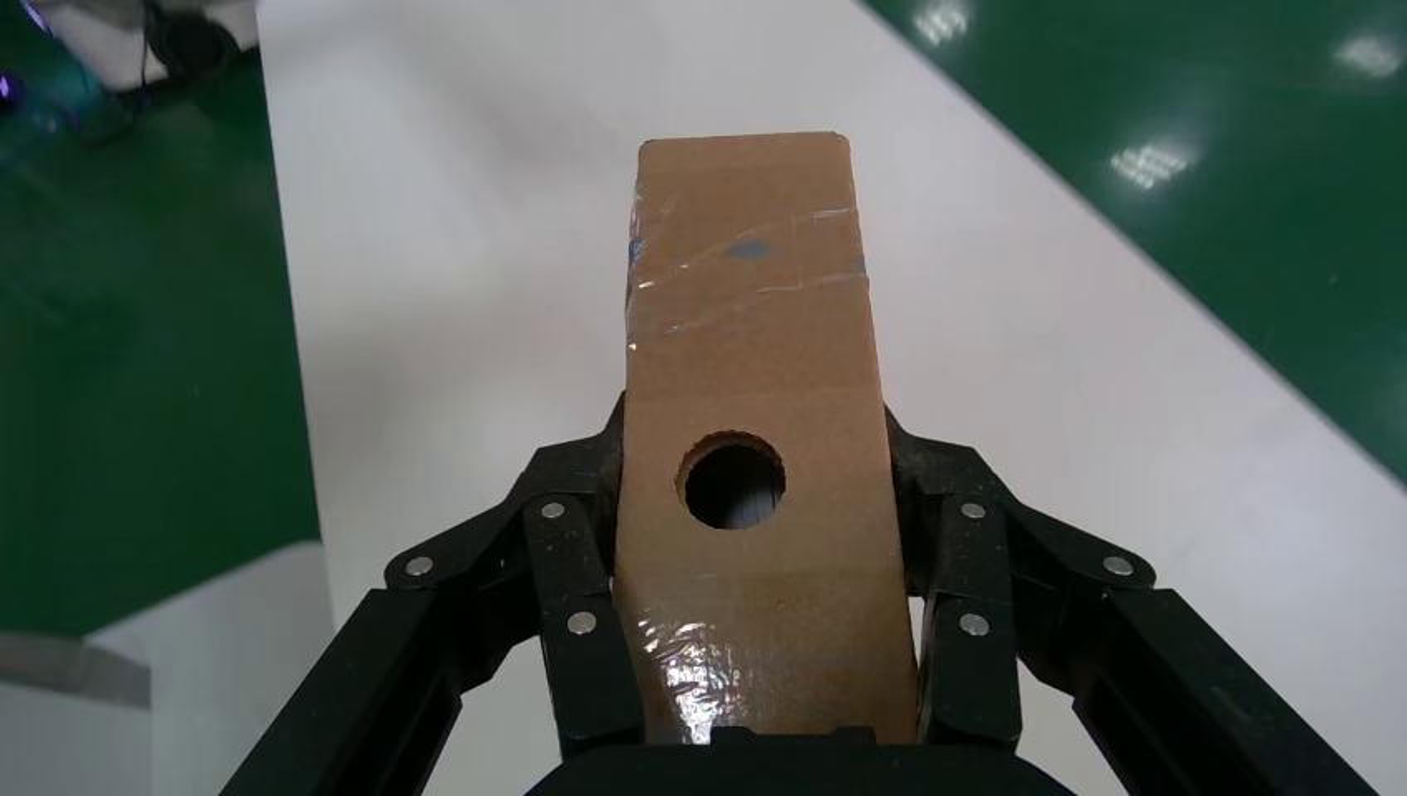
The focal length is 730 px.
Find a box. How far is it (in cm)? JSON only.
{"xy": [759, 564], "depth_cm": 12.6}
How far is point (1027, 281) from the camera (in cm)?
49.9
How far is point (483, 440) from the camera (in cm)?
50.6
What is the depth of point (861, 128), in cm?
59.9
